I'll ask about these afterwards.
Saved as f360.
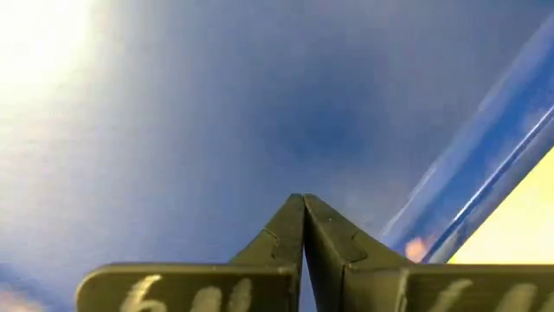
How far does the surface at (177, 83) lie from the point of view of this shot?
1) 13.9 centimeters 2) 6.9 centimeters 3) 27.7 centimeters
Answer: 1
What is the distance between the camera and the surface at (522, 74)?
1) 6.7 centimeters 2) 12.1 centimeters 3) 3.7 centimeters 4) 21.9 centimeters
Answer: 2
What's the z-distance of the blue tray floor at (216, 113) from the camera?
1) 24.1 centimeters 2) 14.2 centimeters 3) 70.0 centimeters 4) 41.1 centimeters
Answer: 2
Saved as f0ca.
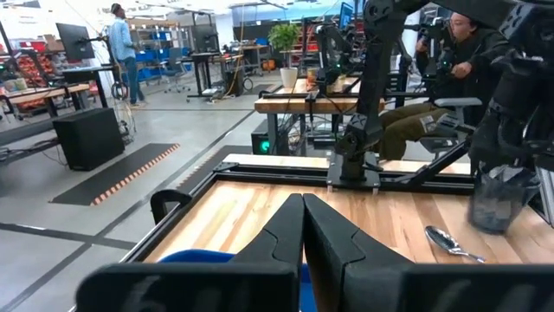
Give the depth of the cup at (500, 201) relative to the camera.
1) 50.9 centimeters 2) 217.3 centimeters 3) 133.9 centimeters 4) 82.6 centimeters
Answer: 1
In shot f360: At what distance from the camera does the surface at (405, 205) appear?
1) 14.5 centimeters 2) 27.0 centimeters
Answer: 1
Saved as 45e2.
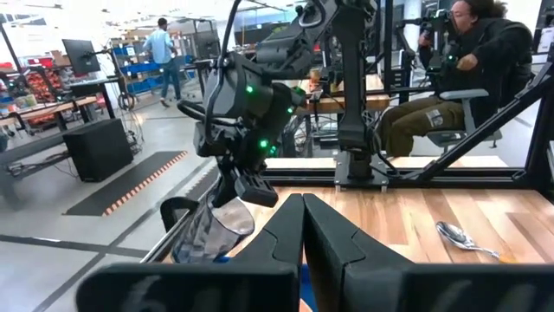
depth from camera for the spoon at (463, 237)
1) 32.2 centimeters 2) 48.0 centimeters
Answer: 2
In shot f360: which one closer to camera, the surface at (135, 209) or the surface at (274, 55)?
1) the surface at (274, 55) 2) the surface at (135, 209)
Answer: 1
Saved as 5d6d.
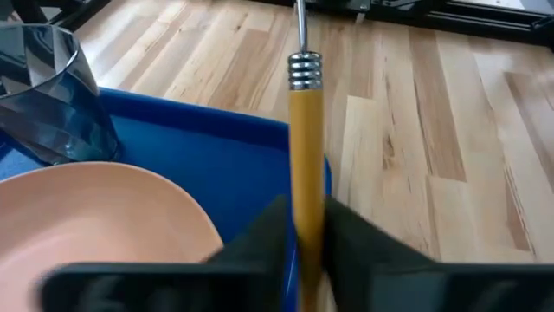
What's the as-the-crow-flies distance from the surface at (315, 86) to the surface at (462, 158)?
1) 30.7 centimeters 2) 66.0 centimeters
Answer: 1
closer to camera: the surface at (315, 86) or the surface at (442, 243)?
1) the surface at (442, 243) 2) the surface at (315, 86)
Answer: 2
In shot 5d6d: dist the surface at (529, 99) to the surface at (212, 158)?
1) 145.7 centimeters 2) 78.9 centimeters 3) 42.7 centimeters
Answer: 3
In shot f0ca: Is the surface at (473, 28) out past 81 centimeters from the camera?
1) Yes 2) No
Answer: 1
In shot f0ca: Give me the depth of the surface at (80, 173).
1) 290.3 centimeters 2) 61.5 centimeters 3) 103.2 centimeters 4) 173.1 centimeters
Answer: 1
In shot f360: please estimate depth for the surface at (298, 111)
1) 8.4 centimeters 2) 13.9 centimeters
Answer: 2
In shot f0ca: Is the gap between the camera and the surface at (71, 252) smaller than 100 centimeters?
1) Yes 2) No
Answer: 2
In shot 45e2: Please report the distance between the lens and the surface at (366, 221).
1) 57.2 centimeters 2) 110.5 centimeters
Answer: 1
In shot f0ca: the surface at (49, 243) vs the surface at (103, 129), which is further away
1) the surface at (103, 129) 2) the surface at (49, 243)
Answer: 1
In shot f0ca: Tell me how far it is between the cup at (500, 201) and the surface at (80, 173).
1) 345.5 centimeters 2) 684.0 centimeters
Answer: 1
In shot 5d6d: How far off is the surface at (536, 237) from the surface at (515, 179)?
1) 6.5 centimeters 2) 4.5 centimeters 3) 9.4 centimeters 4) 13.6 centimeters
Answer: 1
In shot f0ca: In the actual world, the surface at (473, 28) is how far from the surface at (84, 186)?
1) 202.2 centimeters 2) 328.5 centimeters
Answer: 2
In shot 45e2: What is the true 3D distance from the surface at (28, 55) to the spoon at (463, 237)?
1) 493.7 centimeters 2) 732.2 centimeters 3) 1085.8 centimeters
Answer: 1
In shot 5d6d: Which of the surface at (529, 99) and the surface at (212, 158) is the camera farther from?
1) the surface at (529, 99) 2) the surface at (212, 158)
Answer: 1
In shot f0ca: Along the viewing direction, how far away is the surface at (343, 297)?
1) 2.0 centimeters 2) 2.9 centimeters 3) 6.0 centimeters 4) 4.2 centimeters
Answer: 3
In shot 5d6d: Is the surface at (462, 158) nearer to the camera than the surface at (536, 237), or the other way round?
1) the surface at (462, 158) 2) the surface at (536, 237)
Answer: 2
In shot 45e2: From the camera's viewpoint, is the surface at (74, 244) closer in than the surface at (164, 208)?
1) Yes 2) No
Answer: 2
